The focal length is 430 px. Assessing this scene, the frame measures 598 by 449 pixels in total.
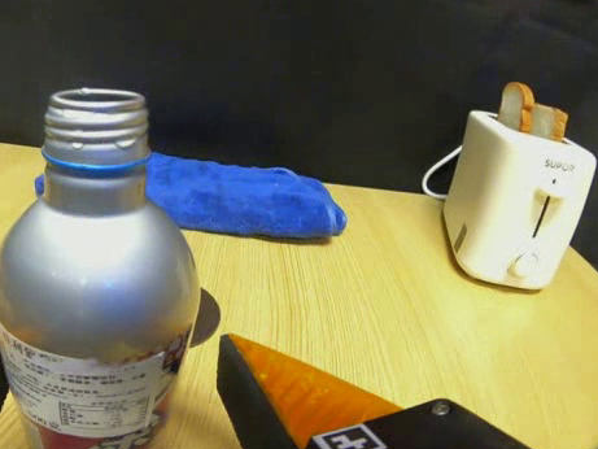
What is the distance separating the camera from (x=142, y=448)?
0.403 ft

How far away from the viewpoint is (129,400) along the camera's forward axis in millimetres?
99

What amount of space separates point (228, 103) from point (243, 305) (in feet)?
0.916

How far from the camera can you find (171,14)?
0.388 meters

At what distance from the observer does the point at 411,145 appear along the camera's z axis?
50.2cm

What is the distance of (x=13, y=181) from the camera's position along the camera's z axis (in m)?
0.366

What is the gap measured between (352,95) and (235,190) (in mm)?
185

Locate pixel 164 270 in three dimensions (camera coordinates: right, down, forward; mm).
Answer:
(-31, 13, 93)

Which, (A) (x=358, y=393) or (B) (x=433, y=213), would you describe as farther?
(B) (x=433, y=213)

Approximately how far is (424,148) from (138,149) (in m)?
0.473

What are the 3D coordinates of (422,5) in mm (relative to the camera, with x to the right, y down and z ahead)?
(166, -249, 392)

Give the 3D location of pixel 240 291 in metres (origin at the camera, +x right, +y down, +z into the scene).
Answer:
(-0.041, 0.055, 0.303)

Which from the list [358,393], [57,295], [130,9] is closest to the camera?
[57,295]

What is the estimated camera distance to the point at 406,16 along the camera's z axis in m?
0.400

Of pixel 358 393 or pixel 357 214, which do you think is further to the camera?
pixel 357 214

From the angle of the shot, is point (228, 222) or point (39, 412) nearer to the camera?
point (39, 412)

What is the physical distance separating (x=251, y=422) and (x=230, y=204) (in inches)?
11.63

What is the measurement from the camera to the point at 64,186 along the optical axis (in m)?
0.079

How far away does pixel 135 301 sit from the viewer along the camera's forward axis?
0.086 metres

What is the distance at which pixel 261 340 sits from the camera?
0.848 feet

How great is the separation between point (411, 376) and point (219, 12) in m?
0.422

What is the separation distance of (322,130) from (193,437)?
394mm

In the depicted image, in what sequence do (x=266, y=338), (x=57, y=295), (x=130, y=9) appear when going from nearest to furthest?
(x=57, y=295)
(x=266, y=338)
(x=130, y=9)
